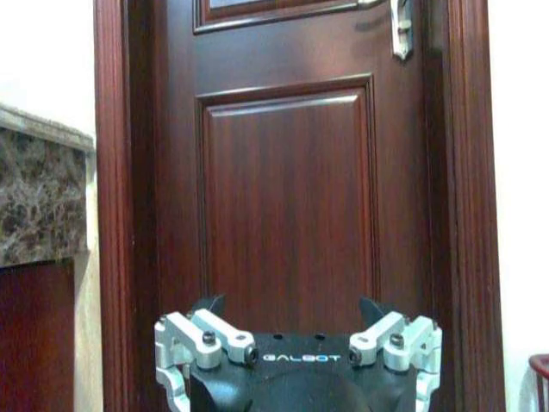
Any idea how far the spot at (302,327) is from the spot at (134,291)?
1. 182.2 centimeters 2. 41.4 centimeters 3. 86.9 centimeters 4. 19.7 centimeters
2. 41.4 centimeters
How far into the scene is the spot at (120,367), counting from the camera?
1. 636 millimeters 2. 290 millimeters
1. 636 millimeters
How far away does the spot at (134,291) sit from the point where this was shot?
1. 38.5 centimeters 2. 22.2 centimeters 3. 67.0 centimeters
3. 67.0 centimeters
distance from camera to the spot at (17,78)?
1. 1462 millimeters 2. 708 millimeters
2. 708 millimeters
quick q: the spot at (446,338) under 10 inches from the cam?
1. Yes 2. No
2. No
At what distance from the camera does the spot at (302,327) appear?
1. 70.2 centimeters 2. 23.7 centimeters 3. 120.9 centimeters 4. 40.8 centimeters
1. 70.2 centimeters
